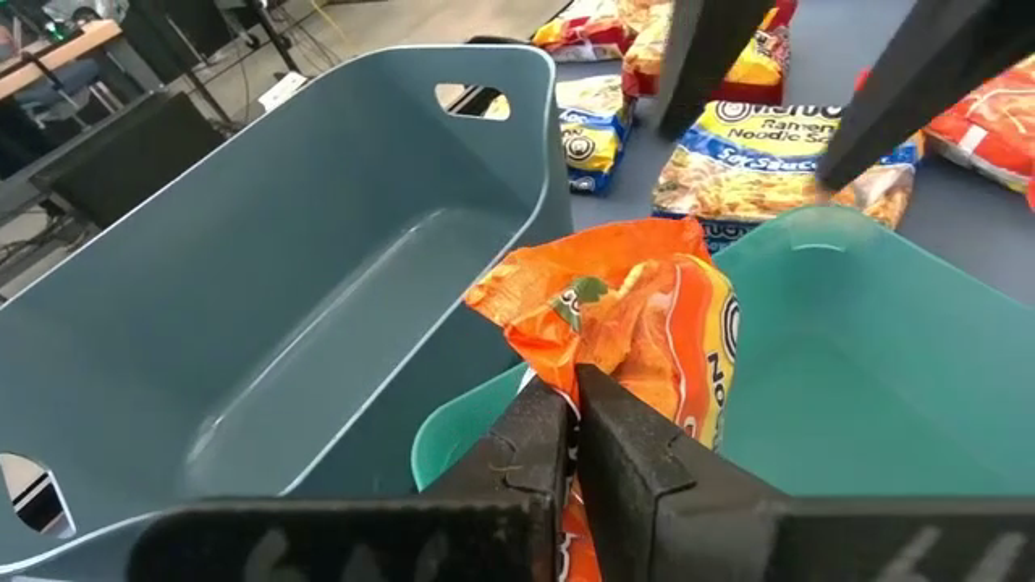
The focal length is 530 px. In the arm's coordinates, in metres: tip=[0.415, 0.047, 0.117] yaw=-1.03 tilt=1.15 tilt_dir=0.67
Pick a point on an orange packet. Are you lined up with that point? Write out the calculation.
Orange packet: pixel (629, 330)
Going straight down, the gripper lands at: (570, 386)
Gap right in the picture ≈ 0.014 m
Gap up in the picture ≈ 0.007 m
Picture right, in the arm's axes = (cos(yaw), sin(yaw)) = (cos(-1.03), sin(-1.03)) = (0.515, -0.857)
Picture up, in the arm's axes = (-sin(yaw), cos(yaw)) = (0.857, 0.515)
Move = gap right · picture right + gap up · picture up = 0.014 · (0.515, -0.857) + 0.007 · (0.857, 0.515) = (0.013, -0.008) m
New position = tip + move = (0.415, 0.047) + (0.013, -0.008) = (0.428, 0.039) m
Distance to move = √(0.013² + (-0.008)²) = 0.015 m
Lined up (within 0.02 m)? 0.015 < 0.02, so yes
